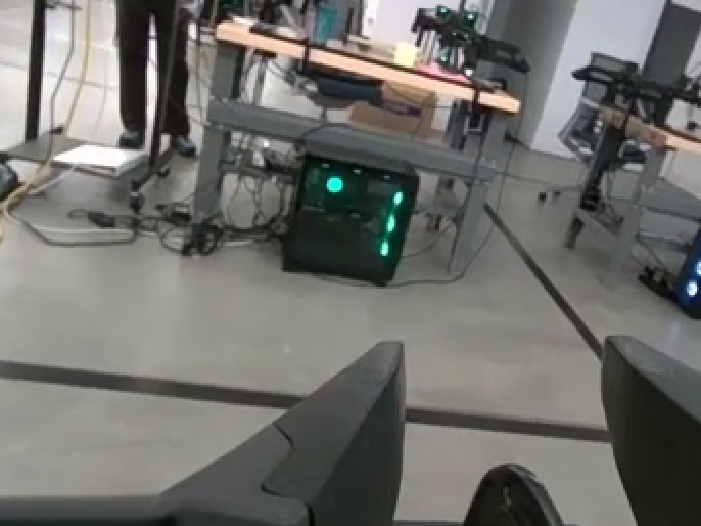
The camera's distance to the surface at (650,76) comes out to 3.22 metres.
From the camera's viewpoint, the farther of the surface at (17,404) and the surface at (489,158) is the surface at (489,158).
As the crow flies, the surface at (146,1) to the surface at (489,158) is 1.47 metres.
